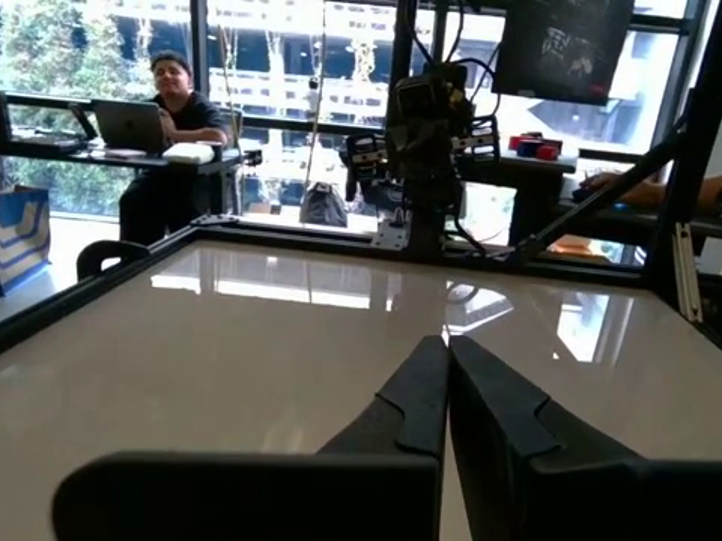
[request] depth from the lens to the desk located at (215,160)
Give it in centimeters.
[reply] roughly 222.5 cm
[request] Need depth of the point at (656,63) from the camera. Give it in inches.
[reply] roughly 118.8 in
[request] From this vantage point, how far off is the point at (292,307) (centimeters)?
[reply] roughly 58.1 cm
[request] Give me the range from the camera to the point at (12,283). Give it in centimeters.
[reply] roughly 274.3 cm
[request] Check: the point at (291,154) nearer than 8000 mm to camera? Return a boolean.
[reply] true
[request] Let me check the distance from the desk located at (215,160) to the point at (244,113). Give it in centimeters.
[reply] roughly 143.9 cm
